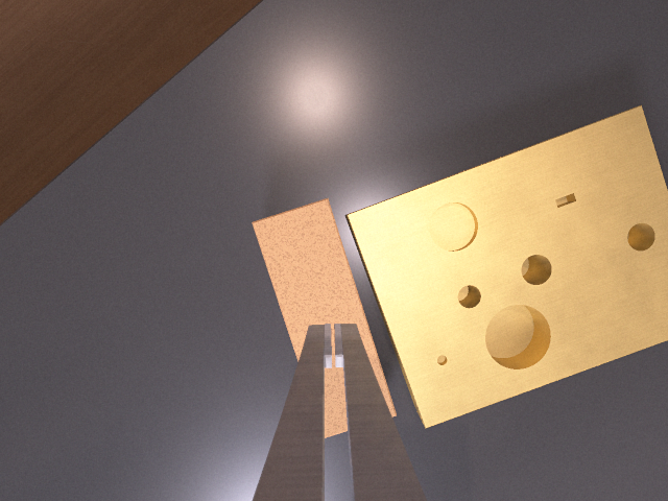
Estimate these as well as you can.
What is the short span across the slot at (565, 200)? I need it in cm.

0.5

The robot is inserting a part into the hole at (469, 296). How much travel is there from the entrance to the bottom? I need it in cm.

2.2

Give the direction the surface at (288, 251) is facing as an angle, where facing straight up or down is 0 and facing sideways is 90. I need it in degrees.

0

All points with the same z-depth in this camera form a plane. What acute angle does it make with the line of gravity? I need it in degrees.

86

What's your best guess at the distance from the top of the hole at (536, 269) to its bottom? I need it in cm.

2.7

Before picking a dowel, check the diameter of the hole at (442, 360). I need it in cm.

0.6

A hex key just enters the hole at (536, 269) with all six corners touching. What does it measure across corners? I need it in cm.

1.7

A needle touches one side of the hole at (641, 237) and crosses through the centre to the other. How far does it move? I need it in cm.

1.6

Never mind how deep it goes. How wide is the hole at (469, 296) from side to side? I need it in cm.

1.3

